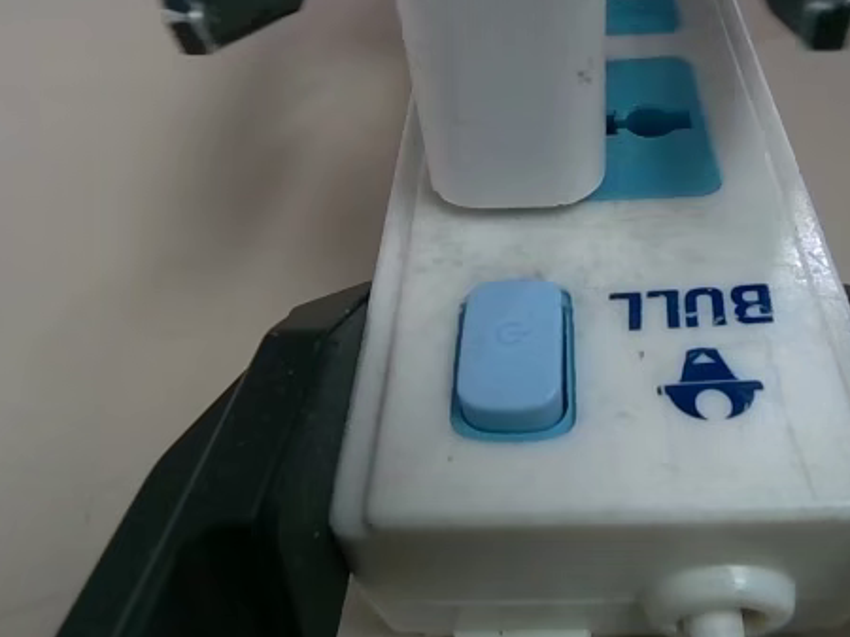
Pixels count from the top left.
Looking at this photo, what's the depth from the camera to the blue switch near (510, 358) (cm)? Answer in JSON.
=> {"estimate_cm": 8.0}
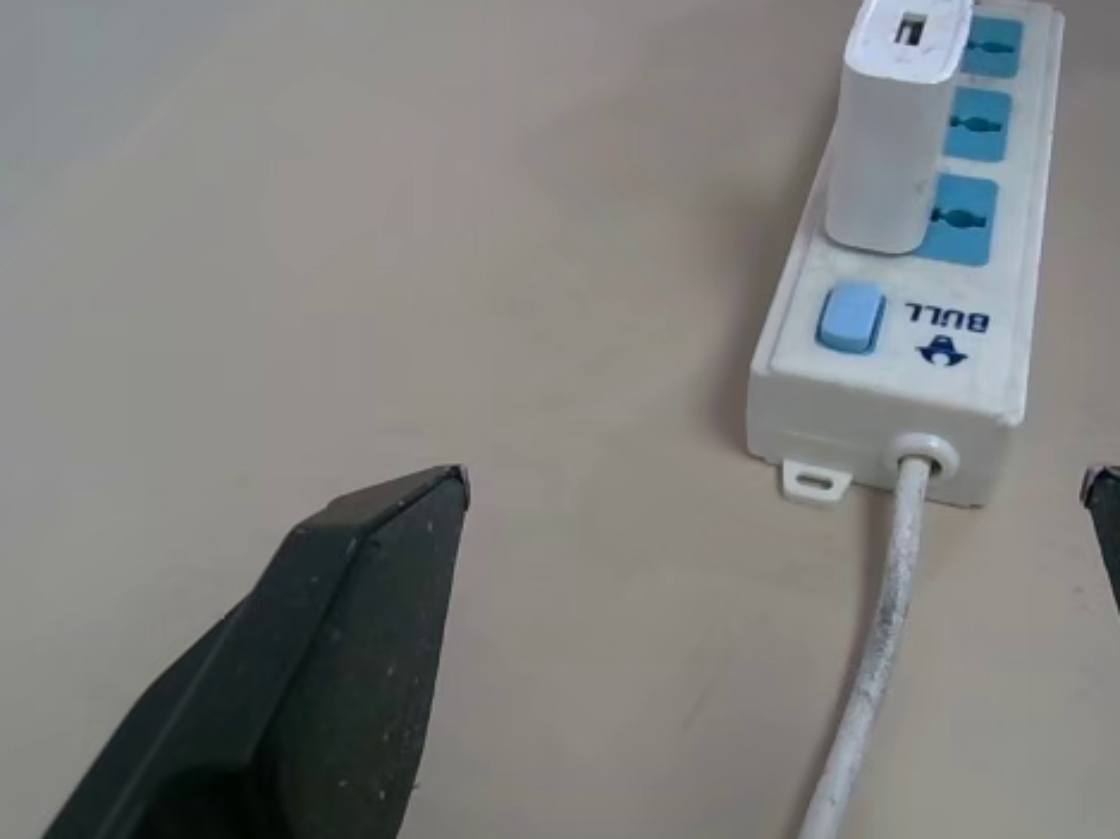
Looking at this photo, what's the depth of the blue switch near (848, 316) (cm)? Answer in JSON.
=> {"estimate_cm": 20.3}
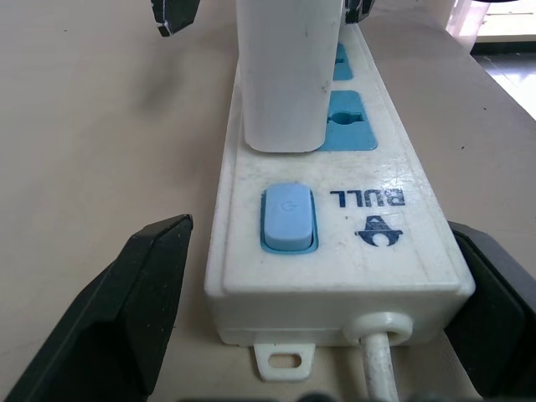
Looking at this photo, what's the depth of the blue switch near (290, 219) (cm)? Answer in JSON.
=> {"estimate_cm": 7.7}
